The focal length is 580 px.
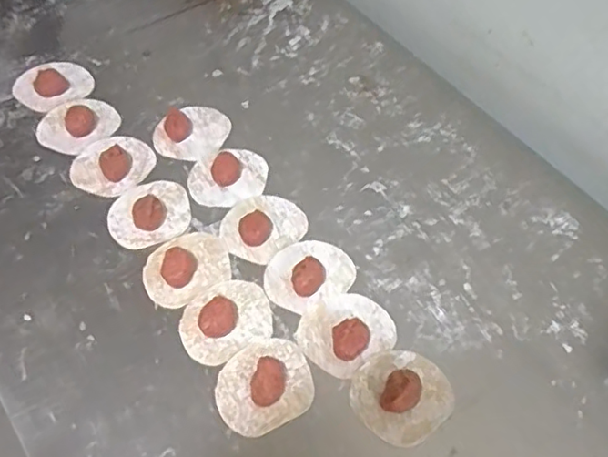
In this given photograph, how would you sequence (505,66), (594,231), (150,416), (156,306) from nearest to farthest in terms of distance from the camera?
1. (150,416)
2. (156,306)
3. (594,231)
4. (505,66)

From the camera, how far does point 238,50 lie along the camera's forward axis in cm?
76.6

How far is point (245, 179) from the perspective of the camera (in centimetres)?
64.9

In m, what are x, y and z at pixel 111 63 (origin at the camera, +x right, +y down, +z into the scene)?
(-0.247, -0.212, 0.751)

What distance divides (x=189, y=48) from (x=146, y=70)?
0.209 feet

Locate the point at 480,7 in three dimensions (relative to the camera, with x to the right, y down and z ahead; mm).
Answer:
(216, -270, 704)

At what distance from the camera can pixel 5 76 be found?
2.480 ft

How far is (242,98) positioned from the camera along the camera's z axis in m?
0.72

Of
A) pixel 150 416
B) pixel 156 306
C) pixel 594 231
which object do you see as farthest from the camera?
pixel 594 231

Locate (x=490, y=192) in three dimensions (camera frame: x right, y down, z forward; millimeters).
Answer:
(209, -40, 650)

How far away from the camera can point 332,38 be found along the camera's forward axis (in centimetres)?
78.1

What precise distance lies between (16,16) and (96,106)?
226 millimetres

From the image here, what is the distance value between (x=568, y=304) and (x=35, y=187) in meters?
0.57

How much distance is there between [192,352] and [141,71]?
1.274ft

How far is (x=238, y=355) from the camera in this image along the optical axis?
53.8 centimetres

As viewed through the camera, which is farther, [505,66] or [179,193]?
[505,66]

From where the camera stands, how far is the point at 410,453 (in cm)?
49.2

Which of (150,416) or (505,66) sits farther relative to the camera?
(505,66)

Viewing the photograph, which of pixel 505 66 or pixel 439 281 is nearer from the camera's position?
pixel 439 281

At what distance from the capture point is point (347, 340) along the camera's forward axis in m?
0.53

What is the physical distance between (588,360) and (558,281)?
3.29 inches

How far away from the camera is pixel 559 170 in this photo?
66.8 centimetres

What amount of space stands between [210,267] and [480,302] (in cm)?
27.0
